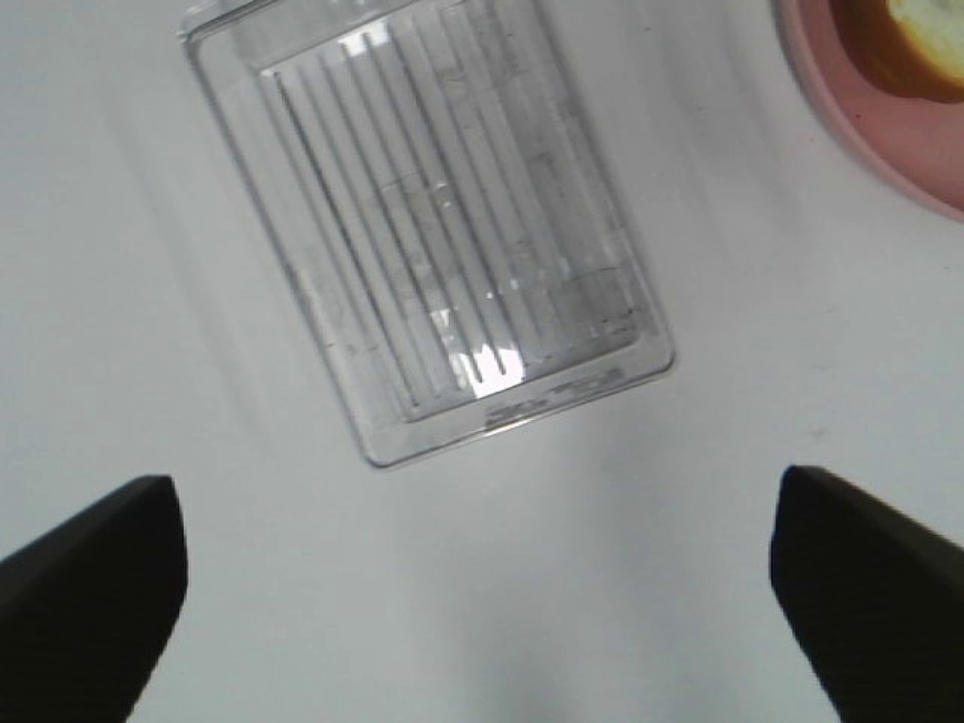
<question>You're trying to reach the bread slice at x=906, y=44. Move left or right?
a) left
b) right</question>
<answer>b</answer>
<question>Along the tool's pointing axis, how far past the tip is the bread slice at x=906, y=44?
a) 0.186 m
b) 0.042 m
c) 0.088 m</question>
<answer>a</answer>
